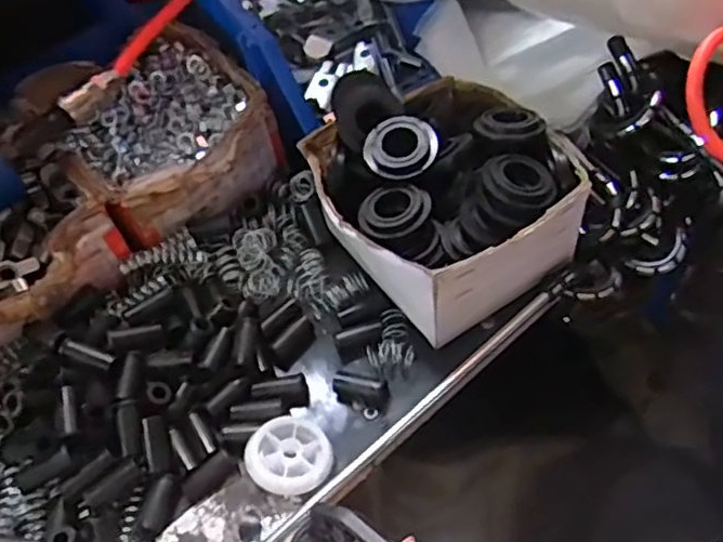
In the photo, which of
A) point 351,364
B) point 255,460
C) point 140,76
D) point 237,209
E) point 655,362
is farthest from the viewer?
point 655,362

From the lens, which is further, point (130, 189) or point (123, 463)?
point (130, 189)

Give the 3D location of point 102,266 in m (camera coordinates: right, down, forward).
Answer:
(-0.174, -0.002, 0.476)

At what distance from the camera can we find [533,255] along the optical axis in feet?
1.398

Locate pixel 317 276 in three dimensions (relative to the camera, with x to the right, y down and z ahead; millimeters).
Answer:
(-30, 4, 478)

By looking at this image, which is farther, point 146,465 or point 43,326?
point 43,326

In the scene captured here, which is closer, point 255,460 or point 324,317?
point 255,460

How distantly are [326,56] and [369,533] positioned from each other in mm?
435

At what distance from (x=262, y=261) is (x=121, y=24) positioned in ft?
0.797

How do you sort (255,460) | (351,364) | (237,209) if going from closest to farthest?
(255,460) → (351,364) → (237,209)

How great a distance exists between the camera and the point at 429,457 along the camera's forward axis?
0.633m

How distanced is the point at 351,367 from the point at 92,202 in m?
0.200

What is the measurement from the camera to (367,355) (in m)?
0.442

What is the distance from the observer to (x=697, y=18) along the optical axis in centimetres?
41.9

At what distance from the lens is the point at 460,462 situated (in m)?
0.633

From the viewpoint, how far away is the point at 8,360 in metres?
0.450

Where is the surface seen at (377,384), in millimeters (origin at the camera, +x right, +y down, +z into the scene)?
(10, 72, 427)

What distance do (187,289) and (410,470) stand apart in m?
0.274

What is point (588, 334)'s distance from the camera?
721 millimetres

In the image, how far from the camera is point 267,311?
49.1 cm

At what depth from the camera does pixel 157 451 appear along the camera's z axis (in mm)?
410

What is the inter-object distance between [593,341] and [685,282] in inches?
7.82

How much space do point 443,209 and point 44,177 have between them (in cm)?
27.5
